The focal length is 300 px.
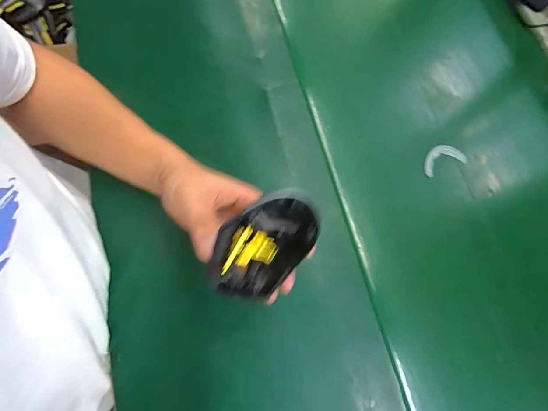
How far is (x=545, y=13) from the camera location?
47.2cm

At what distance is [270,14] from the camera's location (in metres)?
0.466

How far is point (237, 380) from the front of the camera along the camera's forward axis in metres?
0.329

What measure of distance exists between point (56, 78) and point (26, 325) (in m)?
0.258

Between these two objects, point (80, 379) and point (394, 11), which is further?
point (394, 11)

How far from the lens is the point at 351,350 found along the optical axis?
0.336 meters

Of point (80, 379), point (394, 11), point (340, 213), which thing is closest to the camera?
point (80, 379)

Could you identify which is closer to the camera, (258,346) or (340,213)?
(258,346)

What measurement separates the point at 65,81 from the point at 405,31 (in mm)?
642

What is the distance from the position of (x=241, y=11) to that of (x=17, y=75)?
0.322 m

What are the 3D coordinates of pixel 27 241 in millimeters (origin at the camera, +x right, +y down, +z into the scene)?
(-184, 27, 225)

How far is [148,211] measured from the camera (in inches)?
14.24

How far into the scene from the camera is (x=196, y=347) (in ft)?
1.134

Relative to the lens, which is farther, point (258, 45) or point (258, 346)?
point (258, 45)

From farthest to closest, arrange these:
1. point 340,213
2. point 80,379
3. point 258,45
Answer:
point 258,45
point 340,213
point 80,379

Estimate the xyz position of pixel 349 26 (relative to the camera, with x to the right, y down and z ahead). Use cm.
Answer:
(17.3, -41.3, 69.7)

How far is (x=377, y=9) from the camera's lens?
2.192 ft

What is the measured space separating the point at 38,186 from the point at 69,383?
200 mm

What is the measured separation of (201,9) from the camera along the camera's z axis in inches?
19.00

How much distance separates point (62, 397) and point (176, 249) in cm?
17.4

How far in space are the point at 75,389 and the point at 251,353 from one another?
178 millimetres

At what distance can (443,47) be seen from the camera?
60.5 cm

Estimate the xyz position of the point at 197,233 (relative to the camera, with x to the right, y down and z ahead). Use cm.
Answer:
(-6.4, 2.4, 25.2)
